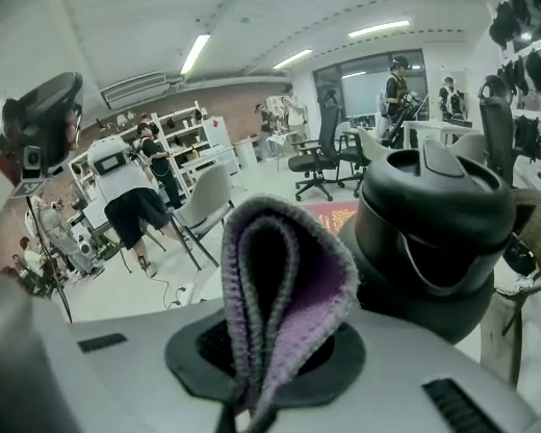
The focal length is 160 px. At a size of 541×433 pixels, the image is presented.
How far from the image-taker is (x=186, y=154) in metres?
3.266

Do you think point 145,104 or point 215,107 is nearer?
point 145,104

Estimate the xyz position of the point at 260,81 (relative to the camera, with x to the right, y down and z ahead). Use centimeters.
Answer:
(-31.7, -423.1, 401.8)

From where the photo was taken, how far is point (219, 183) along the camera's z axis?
0.957 meters

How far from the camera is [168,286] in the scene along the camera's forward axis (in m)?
1.232

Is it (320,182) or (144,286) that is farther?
(320,182)

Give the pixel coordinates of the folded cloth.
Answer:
(283, 299)

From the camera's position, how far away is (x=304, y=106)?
269.2cm

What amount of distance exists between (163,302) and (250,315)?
5.013 feet

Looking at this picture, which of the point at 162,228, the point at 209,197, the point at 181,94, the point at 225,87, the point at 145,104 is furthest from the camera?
the point at 225,87

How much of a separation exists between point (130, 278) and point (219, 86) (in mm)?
4826

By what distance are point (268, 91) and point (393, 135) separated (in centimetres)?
489.7

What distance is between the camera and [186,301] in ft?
3.418

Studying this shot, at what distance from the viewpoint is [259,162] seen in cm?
434.9

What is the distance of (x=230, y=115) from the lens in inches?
155.51

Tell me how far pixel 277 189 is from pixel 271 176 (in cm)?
77.1

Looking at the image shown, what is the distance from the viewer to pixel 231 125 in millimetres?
4066

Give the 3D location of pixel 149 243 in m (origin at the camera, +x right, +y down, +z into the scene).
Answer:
(-1.838, 0.404, 2.023)
